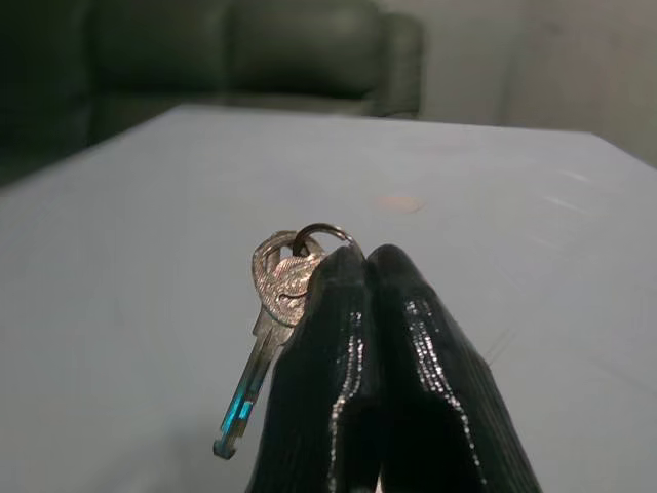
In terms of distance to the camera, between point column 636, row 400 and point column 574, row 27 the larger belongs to point column 574, row 27.
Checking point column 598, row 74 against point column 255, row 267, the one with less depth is point column 255, row 267.
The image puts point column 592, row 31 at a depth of 93.7 centimetres.
